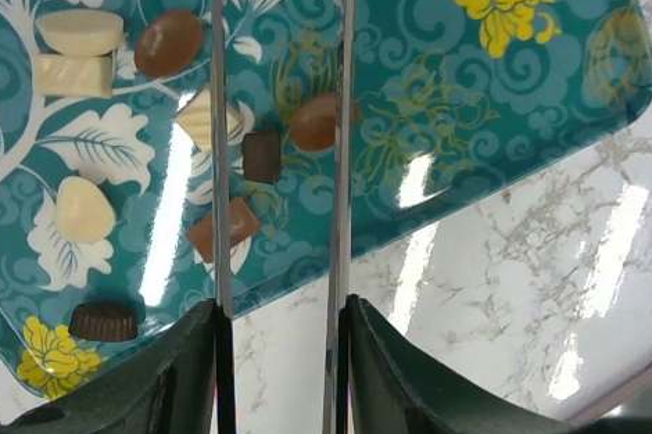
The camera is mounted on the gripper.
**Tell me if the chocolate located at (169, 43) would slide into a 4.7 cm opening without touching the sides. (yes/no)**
Yes.

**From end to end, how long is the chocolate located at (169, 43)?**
~3.6 cm.

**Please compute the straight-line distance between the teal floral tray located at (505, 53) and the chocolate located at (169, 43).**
~16.7 cm.

